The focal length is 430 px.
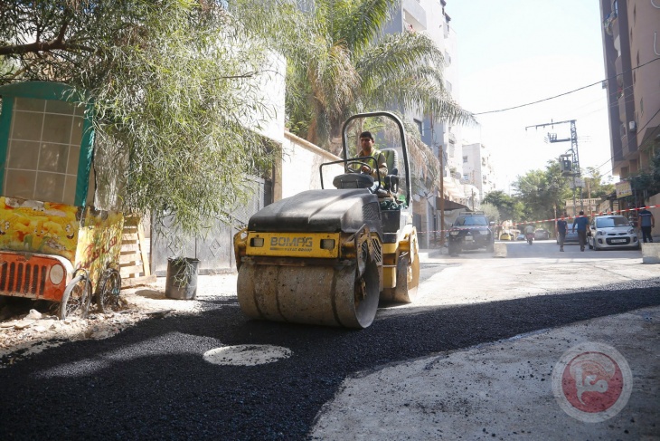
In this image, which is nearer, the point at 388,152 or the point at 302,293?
the point at 302,293

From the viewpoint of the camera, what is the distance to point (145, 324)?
439 centimetres

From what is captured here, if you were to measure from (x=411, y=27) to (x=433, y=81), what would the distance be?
16.1m

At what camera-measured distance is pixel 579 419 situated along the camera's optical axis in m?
2.03

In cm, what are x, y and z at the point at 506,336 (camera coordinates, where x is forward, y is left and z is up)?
(362, -147, -96)

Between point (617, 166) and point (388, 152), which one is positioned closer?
point (388, 152)

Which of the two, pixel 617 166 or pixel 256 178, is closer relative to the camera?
pixel 256 178

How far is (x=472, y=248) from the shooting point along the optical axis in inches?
679

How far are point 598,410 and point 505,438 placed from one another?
0.56 metres

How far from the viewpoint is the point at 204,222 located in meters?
5.68

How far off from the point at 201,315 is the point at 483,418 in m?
3.54

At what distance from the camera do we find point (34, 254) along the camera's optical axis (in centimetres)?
434

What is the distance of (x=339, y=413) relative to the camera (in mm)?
2260

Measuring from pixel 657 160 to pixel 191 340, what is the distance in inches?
823

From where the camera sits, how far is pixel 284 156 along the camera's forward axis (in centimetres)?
996

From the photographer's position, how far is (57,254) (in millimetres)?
4418

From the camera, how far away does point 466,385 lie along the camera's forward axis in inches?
101

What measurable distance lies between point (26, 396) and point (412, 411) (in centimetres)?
219

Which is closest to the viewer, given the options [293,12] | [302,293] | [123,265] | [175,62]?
[302,293]

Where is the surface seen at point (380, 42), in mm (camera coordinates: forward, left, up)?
(13461, -1556, 5522)

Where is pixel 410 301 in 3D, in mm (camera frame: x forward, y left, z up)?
(5523, -1029, -1024)

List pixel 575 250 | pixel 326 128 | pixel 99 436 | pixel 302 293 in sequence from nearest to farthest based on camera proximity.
pixel 99 436 < pixel 302 293 < pixel 326 128 < pixel 575 250

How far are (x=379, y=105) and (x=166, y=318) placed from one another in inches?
424
